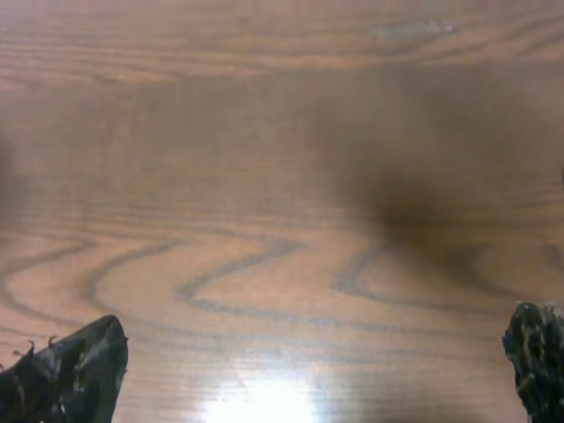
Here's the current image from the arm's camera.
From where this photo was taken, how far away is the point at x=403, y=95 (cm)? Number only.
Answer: 36.1
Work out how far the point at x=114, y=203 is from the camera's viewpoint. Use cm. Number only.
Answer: 38.0
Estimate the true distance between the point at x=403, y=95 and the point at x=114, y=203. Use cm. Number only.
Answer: 29.9
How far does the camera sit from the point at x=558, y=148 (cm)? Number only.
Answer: 32.0
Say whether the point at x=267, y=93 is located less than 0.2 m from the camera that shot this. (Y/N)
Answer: N
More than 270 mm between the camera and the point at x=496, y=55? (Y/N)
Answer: Y
